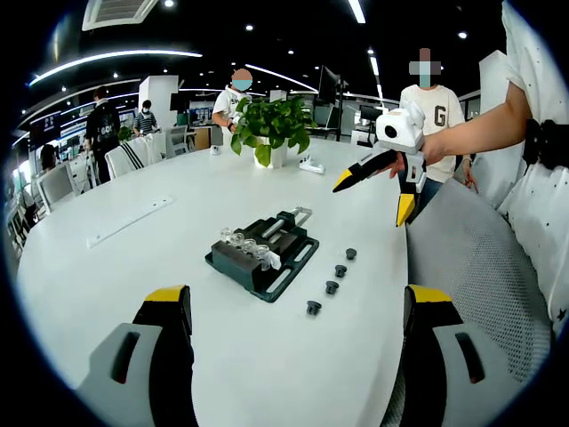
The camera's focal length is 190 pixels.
If I drew a straight line from the surface at x=170, y=273 to the surface at x=380, y=351, how long would it be? Measure in centimetres. No need to be exact.
=> 33cm.
If I drew a straight line from the surface at x=284, y=127 to the surface at x=255, y=250, how long would it be? Measure in centimetres. No need to be exact.
=> 51cm.
If I drew a straight line from the surface at x=301, y=181 to the surface at x=187, y=208, how long would it be? Measure in centimetres. No need to be exact.
=> 40cm.
I'd like the distance from the camera to the surface at x=284, y=127. Measure in centimetres. No need to be exact.
=> 62cm.
Determine whether the surface at x=170, y=273 or the surface at x=187, y=208 is closer to the camera.
=> The surface at x=170, y=273.
What's the distance to the surface at x=301, y=181 from the camera position? Measure in centimetres. No need to be exact.
=> 67cm.
